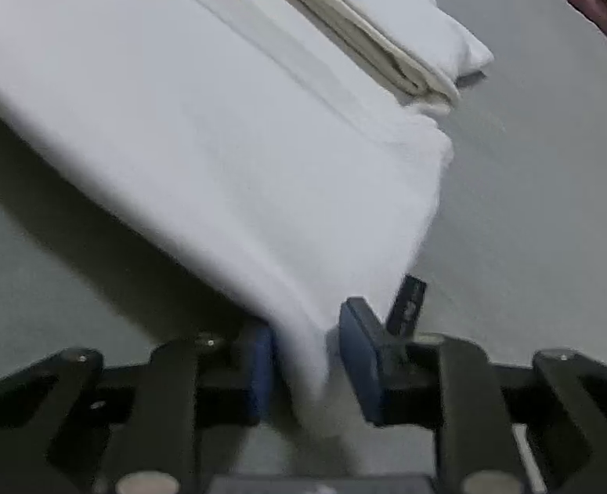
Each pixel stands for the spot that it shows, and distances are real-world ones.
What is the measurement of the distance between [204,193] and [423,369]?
0.258 ft

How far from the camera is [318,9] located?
267mm

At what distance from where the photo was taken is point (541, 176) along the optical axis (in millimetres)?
325

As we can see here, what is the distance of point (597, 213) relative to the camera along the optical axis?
1.125 ft

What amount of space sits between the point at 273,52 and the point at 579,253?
0.199 m

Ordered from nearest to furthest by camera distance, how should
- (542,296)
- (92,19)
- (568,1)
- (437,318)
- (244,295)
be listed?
(244,295) → (92,19) → (437,318) → (542,296) → (568,1)

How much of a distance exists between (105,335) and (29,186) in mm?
46

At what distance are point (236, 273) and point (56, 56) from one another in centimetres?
8.1

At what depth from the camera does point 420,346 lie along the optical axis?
103 mm

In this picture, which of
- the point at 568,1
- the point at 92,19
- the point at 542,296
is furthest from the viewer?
the point at 568,1

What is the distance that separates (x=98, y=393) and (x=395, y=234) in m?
0.116

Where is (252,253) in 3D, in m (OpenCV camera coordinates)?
(-0.013, 0.002, 0.147)

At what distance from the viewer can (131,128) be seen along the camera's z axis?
5.91 inches

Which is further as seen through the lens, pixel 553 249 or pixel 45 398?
pixel 553 249

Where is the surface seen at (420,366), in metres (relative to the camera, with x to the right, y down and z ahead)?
(0.021, 0.022, 0.103)

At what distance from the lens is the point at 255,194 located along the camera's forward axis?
0.163 meters

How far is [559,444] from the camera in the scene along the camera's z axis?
73 millimetres

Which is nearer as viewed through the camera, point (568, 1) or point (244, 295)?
point (244, 295)

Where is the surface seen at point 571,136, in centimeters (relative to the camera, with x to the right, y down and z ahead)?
(20.1, -7.9, 39.9)

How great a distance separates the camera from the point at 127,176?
0.447ft

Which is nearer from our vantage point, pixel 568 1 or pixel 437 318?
pixel 437 318

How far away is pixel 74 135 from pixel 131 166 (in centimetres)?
1.7

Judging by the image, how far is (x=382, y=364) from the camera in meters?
0.103
